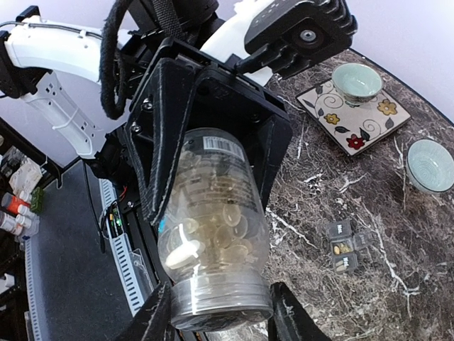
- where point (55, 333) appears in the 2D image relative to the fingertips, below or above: below
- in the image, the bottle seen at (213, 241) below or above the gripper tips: above
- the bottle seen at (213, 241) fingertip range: 3cm
